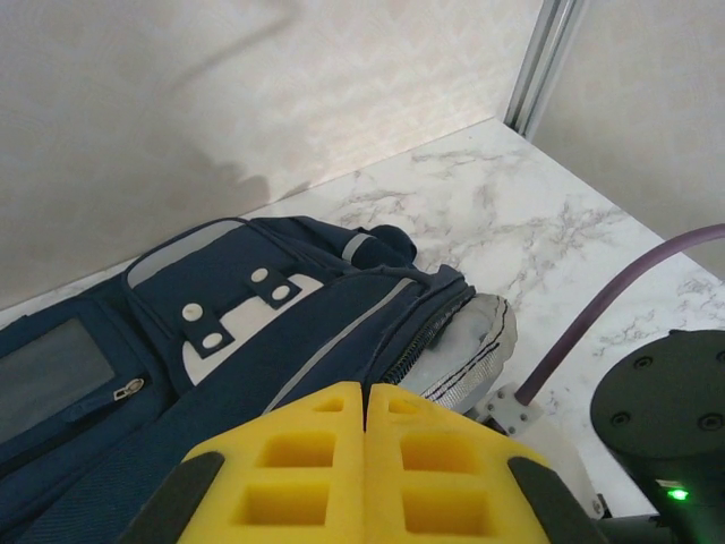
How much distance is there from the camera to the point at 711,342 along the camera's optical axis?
14.6 cm

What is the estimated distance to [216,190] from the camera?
0.466m

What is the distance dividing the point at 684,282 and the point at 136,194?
22.78 inches

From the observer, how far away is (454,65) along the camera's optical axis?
0.539 m

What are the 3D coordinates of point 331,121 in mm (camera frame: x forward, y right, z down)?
(491, -33, -164)

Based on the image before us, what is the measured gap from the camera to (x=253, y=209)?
0.514 meters

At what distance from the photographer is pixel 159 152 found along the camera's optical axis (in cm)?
39.7

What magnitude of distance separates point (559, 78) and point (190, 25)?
1.639 feet

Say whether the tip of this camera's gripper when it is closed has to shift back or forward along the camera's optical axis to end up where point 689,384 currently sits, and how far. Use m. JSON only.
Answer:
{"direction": "forward", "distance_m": 0.044}

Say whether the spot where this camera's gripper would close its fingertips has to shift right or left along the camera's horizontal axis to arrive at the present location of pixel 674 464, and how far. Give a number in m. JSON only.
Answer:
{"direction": "right", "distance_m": 0.088}

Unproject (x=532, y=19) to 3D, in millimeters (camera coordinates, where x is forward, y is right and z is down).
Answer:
(562, 220, -320)

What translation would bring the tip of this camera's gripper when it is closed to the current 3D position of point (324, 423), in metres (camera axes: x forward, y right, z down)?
(-0.022, -0.007, -0.004)

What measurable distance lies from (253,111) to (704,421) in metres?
0.410

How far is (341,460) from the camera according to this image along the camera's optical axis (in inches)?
2.47

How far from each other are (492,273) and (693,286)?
0.737ft

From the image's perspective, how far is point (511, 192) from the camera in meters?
0.560

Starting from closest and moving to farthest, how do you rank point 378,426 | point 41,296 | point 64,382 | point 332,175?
1. point 378,426
2. point 64,382
3. point 41,296
4. point 332,175

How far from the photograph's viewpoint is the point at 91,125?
0.347 m

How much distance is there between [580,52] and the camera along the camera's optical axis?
573mm

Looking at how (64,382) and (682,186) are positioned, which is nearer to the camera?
(64,382)

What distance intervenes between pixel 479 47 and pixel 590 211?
0.804 feet

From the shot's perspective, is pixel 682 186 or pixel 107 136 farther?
pixel 682 186

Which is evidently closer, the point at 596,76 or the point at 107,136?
the point at 107,136

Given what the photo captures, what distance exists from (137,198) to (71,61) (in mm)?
134

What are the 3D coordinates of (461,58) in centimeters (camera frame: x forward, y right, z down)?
(53.7, 12.3, -25.8)

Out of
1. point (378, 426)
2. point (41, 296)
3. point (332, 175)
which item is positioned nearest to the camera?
point (378, 426)

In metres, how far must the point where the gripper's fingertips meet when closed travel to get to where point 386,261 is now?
0.297
